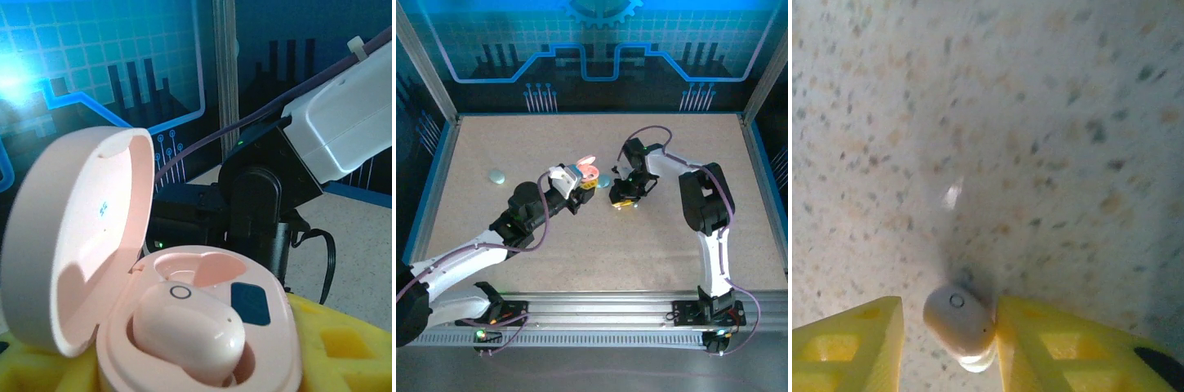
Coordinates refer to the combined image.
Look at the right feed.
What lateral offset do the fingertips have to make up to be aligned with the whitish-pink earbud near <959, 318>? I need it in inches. right: 0.1
